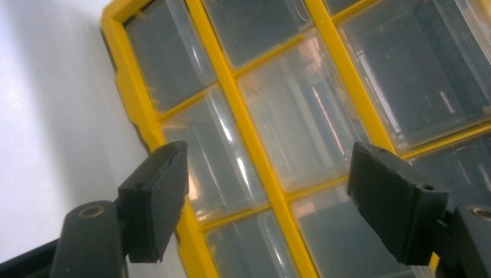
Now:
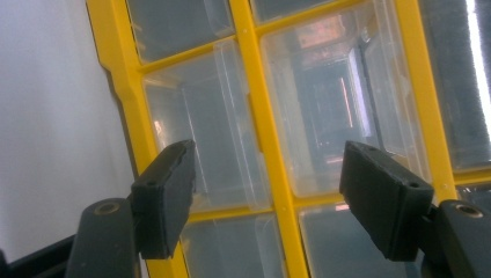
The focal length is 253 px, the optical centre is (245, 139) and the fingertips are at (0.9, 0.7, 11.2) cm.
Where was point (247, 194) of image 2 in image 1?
[247, 197]
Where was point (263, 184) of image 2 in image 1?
[259, 188]
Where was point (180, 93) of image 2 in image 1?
[191, 130]
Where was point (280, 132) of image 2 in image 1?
[265, 146]
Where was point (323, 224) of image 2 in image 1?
[312, 210]
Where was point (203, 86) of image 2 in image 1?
[207, 121]
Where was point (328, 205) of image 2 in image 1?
[312, 194]
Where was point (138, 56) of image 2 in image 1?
[155, 109]
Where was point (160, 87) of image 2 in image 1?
[175, 129]
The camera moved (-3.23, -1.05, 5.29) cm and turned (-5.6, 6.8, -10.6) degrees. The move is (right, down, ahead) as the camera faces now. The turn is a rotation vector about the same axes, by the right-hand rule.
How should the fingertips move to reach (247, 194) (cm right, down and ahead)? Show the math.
Match in image 1: (247, 197)
Lens distortion: small
Without the rotation = (247, 197) rotated by (5.6, -6.8, 10.6) degrees = (209, 169)
Shift in x = 209 - 247 = -38 px
Pixels from centre = 209 - 245 = -36 px
Depth = (focal length × move right - pixels from centre × move ahead) / shift = (253 × (-3.23) - (-36) × 5.29) / (-38) = (-817.19 - (-190.44)) / (-38) = -626.75 / (-38) = 16.5 cm
Right of the camera = (x - centre x) × depth / focal length = (247 - 245) × 16.5 / 253 = 0.1 cm
Down from the camera = (y - centre y) × depth / focal length = (194 - 139) × 16.5 / 253 = 3.6 cm
Offset = (right, down, depth) - fingertips = (0.1, 3.6, 16.5) - (0.9, 0.7, 11.2) = (-0.8, 2.9, 5.3) cm
Between the fingers? no
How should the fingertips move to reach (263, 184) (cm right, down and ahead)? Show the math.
Match in image 1: (259, 188)
Lens distortion: small
Without the rotation = (259, 188) rotated by (5.6, -6.8, 10.6) degrees = (222, 162)
Shift in x = 222 - 263 = -41 px
Pixels from centre = 222 - 245 = -23 px
Depth = (focal length × move right - pixels from centre × move ahead) / shift = (253 × (-3.23) - (-23) × 5.29) / (-41) = (-817.19 - (-121.67)) / (-41) = -695.52 / (-41) = 17.0 cm
Right of the camera = (x - centre x) × depth / focal length = (263 - 245) × 17.0 / 253 = 1.2 cm
Down from the camera = (y - centre y) × depth / focal length = (184 - 139) × 17.0 / 253 = 3.0 cm
Offset = (right, down, depth) - fingertips = (1.2, 3.0, 17.0) - (0.9, 0.7, 11.2) = (0.3, 2.3, 5.8) cm
Between the fingers? no
